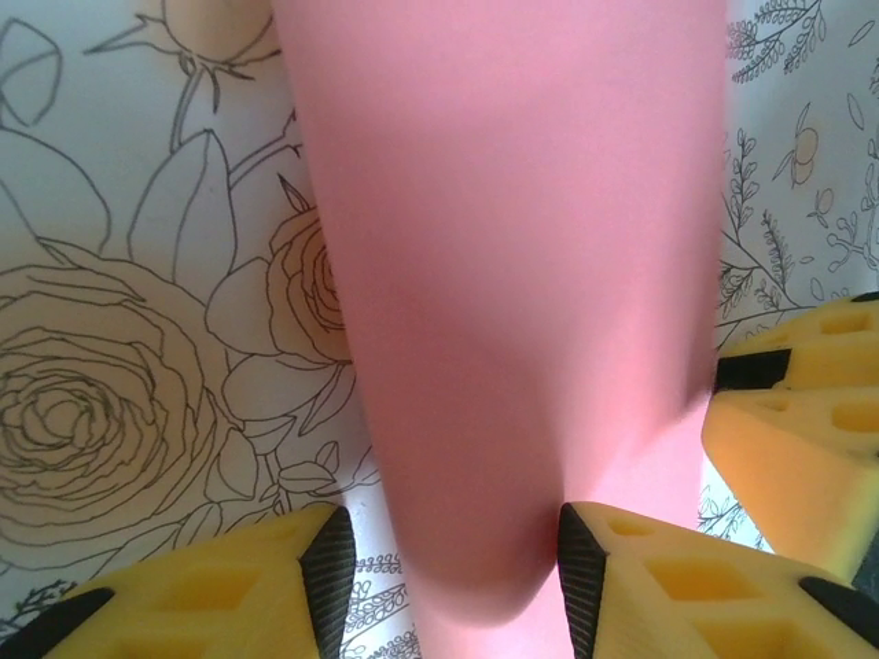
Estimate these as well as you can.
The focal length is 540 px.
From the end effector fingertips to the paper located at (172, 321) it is 6 cm.
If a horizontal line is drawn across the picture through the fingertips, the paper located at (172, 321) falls above it.
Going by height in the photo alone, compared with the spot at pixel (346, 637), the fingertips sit higher.
